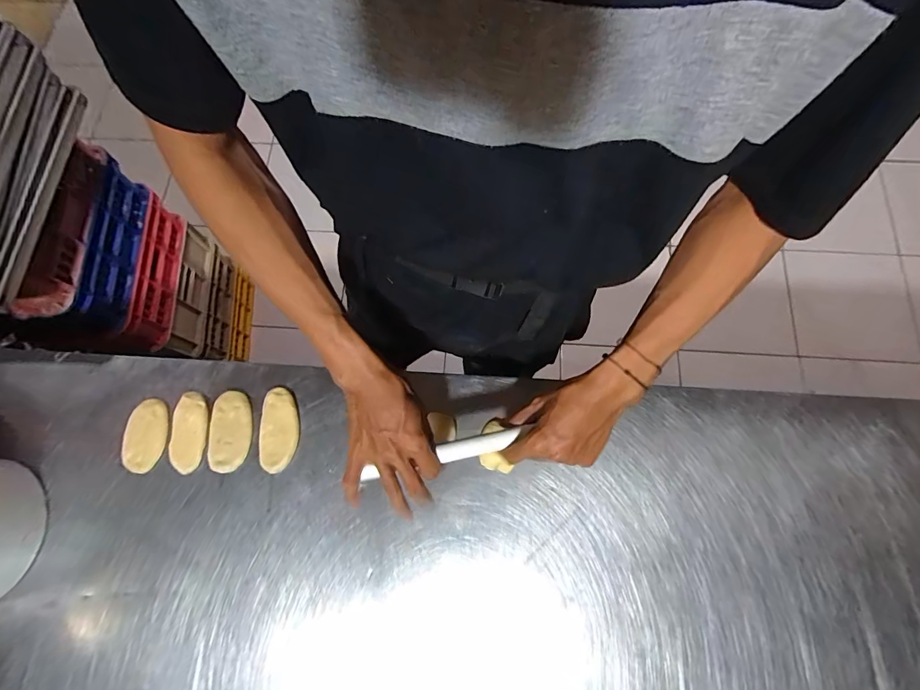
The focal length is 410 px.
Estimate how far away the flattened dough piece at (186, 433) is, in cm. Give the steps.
Endpoints: (194, 391), (183, 474)
Physical size ~ 12.0 cm
Apparent size = sqrt((194 - 183)**2 + (474 - 391)**2) = 84 px
Distance from the camera = focal length * physical size / apparent size = 410 * 12.0 / 84 = 58.6 cm
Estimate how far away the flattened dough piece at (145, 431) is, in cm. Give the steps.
Endpoints: (153, 398), (137, 474)
Physical size ~ 11.1 cm
Apparent size = sqrt((153 - 137)**2 + (474 - 398)**2) = 78 px
Distance from the camera = focal length * physical size / apparent size = 410 * 11.1 / 78 = 58.3 cm
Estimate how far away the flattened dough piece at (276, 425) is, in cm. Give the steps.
Endpoints: (279, 386), (279, 473)
Physical size ~ 12.4 cm
Apparent size = 473 - 386 = 87 px
Distance from the camera = focal length * physical size / apparent size = 410 * 12.4 / 87 = 58.4 cm
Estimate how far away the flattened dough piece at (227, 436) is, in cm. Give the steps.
Endpoints: (234, 390), (227, 473)
Physical size ~ 11.8 cm
Apparent size = sqrt((234 - 227)**2 + (473 - 390)**2) = 83 px
Distance from the camera = focal length * physical size / apparent size = 410 * 11.8 / 83 = 58.3 cm
